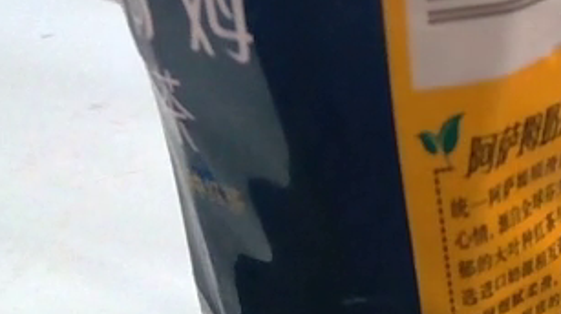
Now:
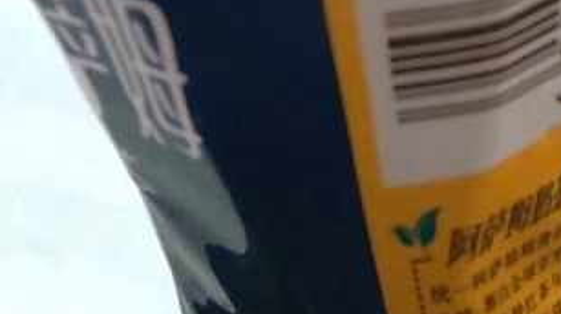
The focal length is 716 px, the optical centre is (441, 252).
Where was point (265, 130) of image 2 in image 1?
moved
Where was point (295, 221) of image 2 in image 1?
moved
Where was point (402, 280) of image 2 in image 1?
moved
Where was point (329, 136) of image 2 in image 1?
moved
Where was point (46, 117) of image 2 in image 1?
hidden
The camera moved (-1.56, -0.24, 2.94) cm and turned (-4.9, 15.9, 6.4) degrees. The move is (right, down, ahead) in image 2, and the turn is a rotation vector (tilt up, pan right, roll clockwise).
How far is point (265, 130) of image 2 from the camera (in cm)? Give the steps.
Match in image 1: it moved, so can't triangulate
Estimated depth ≈ 5.9 cm
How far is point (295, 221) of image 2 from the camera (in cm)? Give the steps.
Match in image 1: it moved, so can't triangulate
Estimated depth ≈ 6.5 cm
